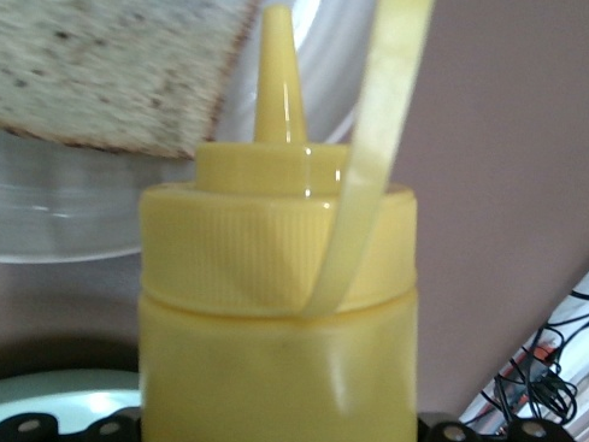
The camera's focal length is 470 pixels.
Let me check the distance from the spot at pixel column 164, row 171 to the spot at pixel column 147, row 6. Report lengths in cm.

6.2

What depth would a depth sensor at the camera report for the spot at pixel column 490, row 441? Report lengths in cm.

10.4

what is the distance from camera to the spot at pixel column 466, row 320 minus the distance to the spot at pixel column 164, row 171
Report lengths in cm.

24.7

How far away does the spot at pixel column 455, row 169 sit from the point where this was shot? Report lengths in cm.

26.5

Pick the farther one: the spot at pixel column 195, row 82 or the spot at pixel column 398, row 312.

spot at pixel column 195, row 82

